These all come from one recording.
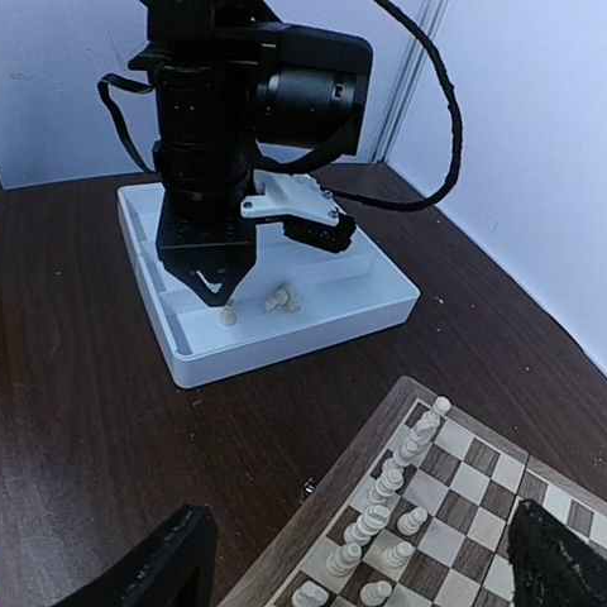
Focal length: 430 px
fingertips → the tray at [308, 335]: 30 cm
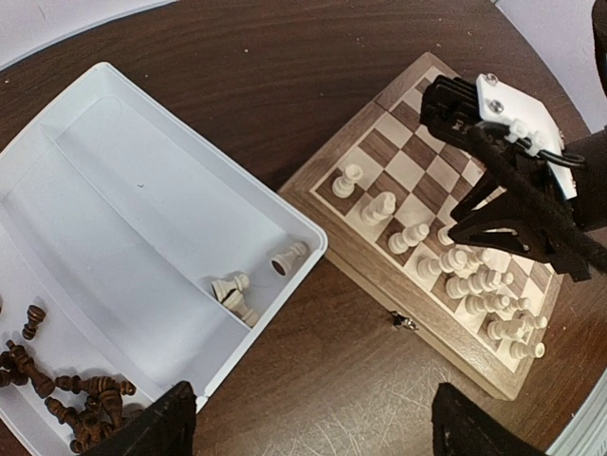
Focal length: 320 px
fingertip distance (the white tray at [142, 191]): 22 cm
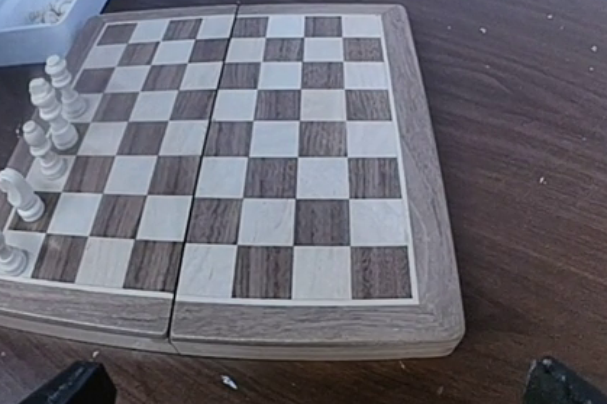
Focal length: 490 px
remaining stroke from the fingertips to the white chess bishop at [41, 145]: 18 cm
